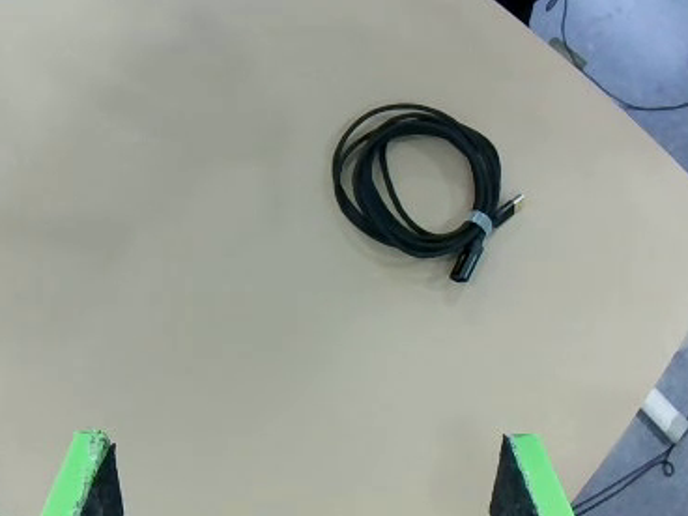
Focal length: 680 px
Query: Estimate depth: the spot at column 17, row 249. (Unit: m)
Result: about 0.469m
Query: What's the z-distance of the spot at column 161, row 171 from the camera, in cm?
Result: about 50.4cm
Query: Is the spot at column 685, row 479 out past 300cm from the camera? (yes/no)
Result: no
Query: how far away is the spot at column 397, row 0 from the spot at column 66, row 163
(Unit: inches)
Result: about 12.7in
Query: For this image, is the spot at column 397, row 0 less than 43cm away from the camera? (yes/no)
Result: no
